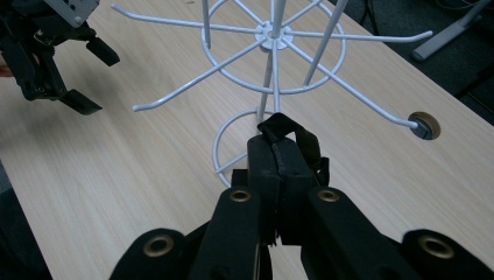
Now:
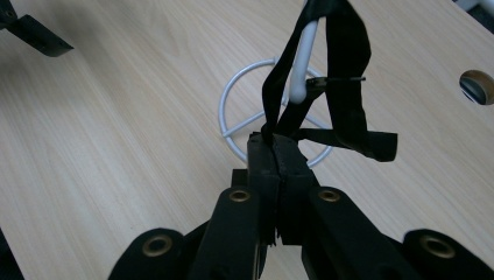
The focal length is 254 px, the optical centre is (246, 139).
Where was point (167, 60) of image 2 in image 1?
[171, 111]
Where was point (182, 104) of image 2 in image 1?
[183, 147]
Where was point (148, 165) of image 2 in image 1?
[157, 197]
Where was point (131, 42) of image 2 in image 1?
[143, 98]
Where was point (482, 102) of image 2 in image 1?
[429, 136]
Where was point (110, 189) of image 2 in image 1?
[126, 217]
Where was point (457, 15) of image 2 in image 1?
[405, 68]
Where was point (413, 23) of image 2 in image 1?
[369, 75]
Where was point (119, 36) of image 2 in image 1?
[134, 94]
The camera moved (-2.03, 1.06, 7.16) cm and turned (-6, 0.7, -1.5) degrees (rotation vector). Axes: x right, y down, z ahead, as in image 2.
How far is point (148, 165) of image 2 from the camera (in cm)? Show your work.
In image 1: (157, 197)
Lens distortion: small
Without the rotation = (157, 197) rotated by (6, -0.7, 1.5) degrees = (154, 167)
Disparity in x = 154 − 148 = 6 px, too small to triangulate
Depth ≈ 26.3 cm
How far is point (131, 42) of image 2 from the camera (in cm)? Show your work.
In image 1: (143, 98)
Lens distortion: small
Without the rotation = (143, 98) rotated by (6, -0.7, 1.5) degrees = (138, 67)
Disparity in y = 67 − 42 = 25 px
Pixels from centre = 67 − 139 = -72 px
Depth = (focal length × move down − pixels from centre × move ahead) / disparity = (254 × 1.06 − (-72) × 7.16) / 25 = (269.24 − (-515.52)) / 25 = 784.76 / 25 = 31.4 cm
